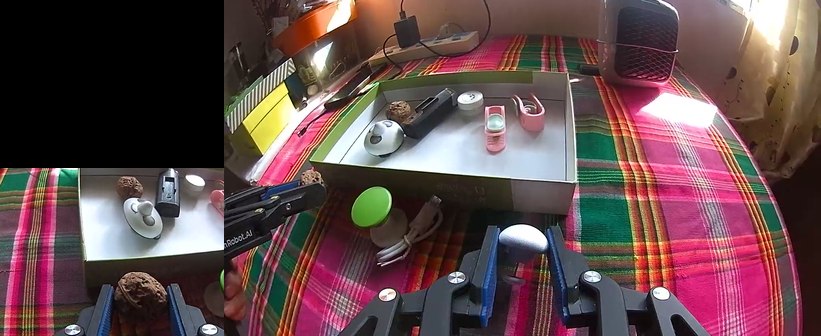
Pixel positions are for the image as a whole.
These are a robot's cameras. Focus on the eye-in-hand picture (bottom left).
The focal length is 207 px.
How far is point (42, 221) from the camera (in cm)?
18.4
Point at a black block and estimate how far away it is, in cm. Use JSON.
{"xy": [168, 192], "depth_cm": 21.0}
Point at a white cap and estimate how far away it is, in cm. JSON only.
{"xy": [195, 184], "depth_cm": 23.7}
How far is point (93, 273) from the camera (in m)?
0.135
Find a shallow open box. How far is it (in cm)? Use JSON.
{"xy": [173, 260], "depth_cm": 14.4}
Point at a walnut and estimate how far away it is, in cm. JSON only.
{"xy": [128, 187], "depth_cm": 20.1}
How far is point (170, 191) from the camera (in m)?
0.213
